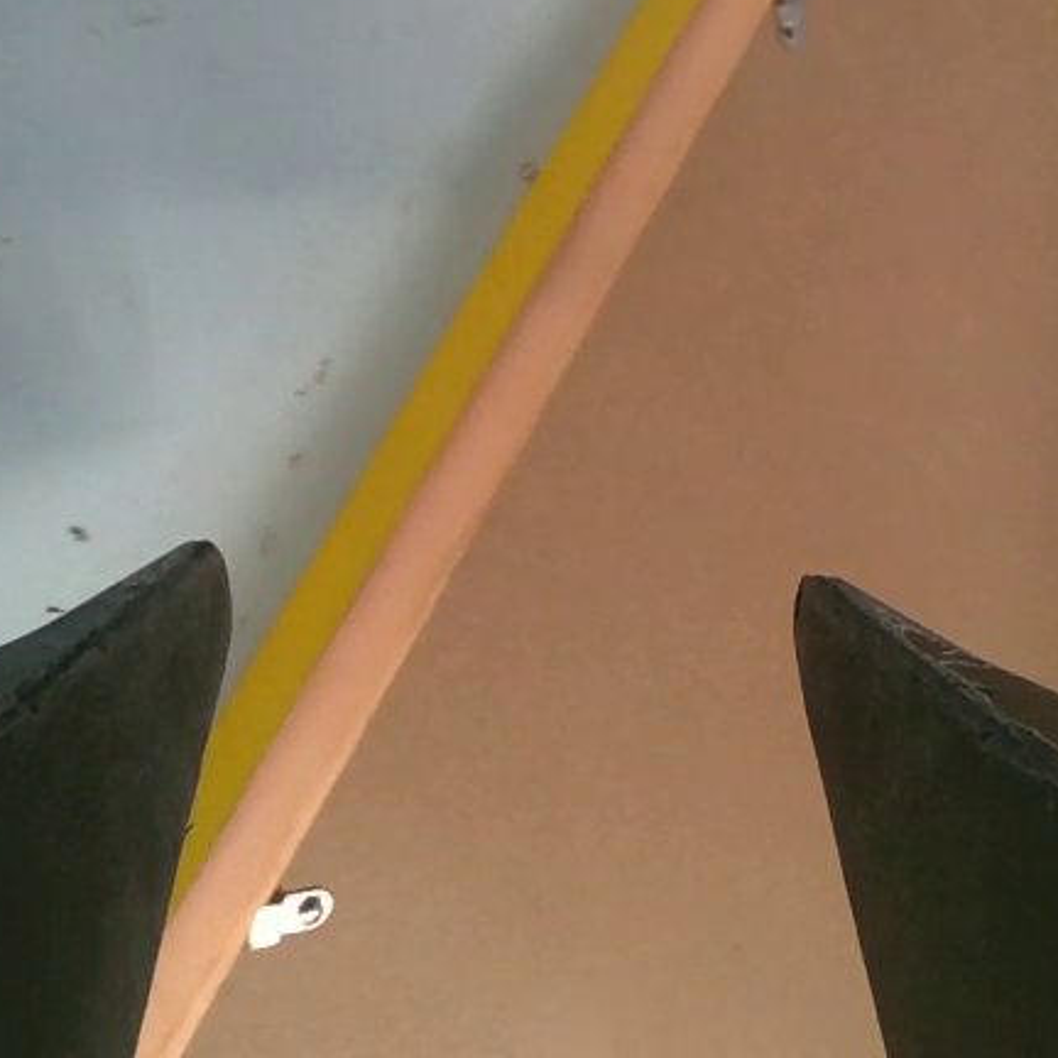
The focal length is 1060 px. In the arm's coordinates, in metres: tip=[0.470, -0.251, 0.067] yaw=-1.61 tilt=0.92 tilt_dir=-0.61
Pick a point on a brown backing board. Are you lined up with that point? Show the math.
Brown backing board: pixel (919, 390)
Spot straight below the gripper: (348, 540)
Error right in the image ≈ 0.169 m
Error up in the image ≈ 0.020 m
Image right, in the arm's axes = (cos(yaw), sin(yaw)) = (cos(-1.61), sin(-1.61)) = (-0.039, -0.999)
Image up, in the arm's axes = (-sin(yaw), cos(yaw)) = (0.999, -0.039)
Move = error right * image right + error up * image up = 0.169 * (-0.039, -0.999) + 0.020 * (0.999, -0.039) = (0.013, -0.170) m
Goal = tip + move = (0.470, -0.251) + (0.013, -0.170) = (0.483, -0.421) m
Distance to move = sqrt(0.013^2 + (-0.170)^2) = 0.170 m
Lined up (within 0.02 m)? 0.170 >= 0.02, so no
